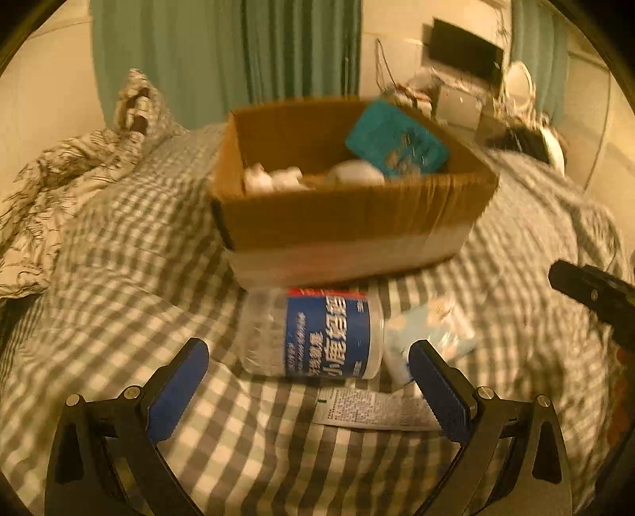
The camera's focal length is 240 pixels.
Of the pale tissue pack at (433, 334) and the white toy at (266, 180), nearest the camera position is the pale tissue pack.
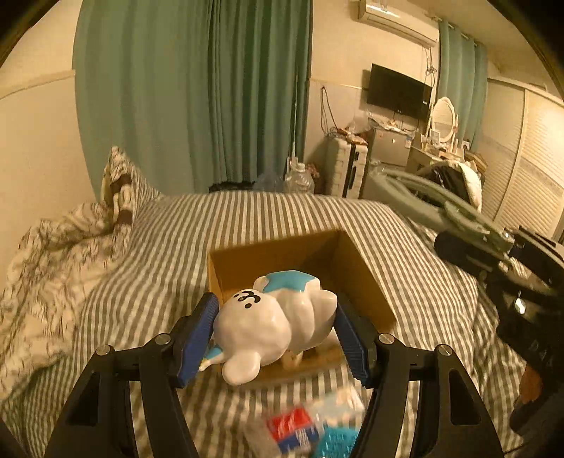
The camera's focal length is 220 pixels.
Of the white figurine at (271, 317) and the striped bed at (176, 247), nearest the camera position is the white figurine.
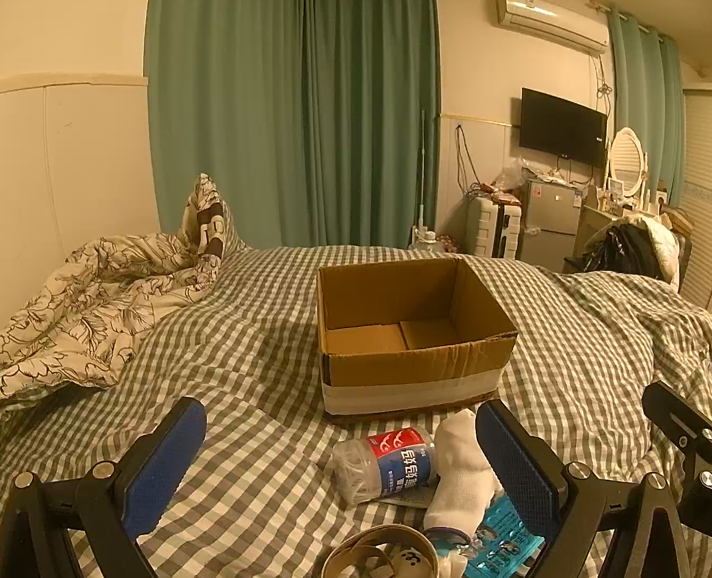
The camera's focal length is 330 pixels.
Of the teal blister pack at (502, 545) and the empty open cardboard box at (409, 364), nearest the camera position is the teal blister pack.
